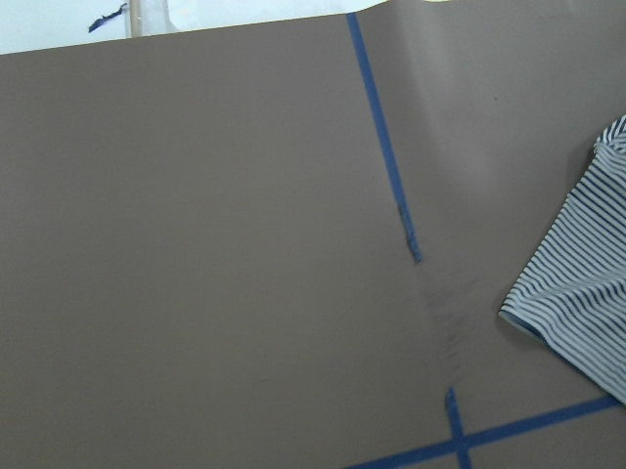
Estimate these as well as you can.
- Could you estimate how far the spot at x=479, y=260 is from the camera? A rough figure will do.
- 37 centimetres.
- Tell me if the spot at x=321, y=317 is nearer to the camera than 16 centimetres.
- Nope.
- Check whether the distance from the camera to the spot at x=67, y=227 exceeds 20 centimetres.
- Yep.
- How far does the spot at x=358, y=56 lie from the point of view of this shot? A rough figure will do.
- 42 centimetres.
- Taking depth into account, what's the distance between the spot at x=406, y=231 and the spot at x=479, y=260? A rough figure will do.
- 6 centimetres.
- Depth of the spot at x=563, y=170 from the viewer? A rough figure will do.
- 40 centimetres.
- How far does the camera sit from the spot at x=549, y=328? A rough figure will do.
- 35 centimetres.
